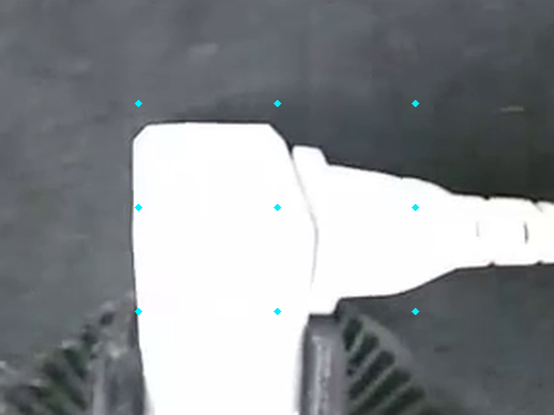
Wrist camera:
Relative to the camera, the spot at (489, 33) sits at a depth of 0.111 m.
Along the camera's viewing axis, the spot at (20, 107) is 0.117 m out.
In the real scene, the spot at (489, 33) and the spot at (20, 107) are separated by 0.062 m, point to point.
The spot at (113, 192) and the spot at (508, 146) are 0.055 m apart.
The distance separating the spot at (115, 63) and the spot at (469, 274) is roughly 0.060 m.
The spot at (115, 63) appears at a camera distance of 0.114 m.
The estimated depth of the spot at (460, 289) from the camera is 0.133 m.
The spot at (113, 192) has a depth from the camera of 0.125 m.
